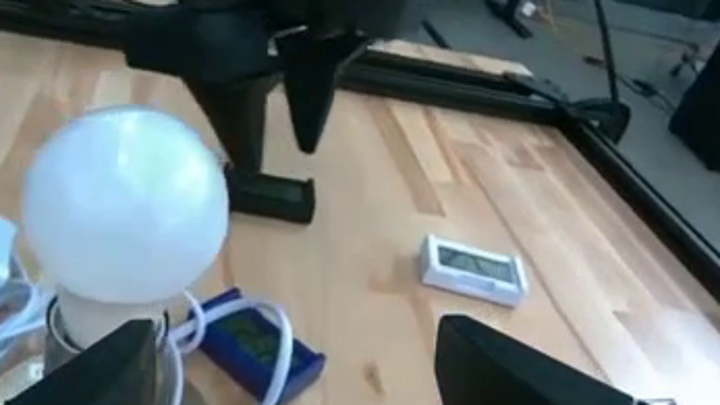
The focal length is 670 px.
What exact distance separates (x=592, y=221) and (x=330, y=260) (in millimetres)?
249

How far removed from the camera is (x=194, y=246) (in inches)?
7.30

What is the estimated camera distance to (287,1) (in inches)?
13.08

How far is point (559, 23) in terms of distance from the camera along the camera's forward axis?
446.1cm

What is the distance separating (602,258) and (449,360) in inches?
17.65

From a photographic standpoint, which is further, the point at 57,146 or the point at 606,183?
the point at 606,183

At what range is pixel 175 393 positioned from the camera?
0.265m

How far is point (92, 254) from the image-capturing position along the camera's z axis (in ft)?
0.569

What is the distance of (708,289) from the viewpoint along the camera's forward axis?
0.524 meters

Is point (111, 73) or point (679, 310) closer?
point (679, 310)

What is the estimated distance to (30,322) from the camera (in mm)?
270

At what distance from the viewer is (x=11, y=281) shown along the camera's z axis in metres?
0.283

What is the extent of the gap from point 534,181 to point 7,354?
0.453m

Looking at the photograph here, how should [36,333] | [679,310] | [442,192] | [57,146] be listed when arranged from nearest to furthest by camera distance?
[57,146]
[36,333]
[679,310]
[442,192]

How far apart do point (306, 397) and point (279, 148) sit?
245 mm

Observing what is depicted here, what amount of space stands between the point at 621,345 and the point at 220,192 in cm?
32.5

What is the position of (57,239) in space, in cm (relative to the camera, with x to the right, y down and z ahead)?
(-8.2, 1.0, 17.4)

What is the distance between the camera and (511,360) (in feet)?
0.296

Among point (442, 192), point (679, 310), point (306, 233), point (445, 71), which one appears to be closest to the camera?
point (306, 233)

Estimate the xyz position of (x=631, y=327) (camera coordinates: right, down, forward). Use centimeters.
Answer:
(16.9, 8.0, 45.7)

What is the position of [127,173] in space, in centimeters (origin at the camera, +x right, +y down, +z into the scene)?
(-6.2, -0.8, 17.3)

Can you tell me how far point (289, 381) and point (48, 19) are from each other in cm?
43.5
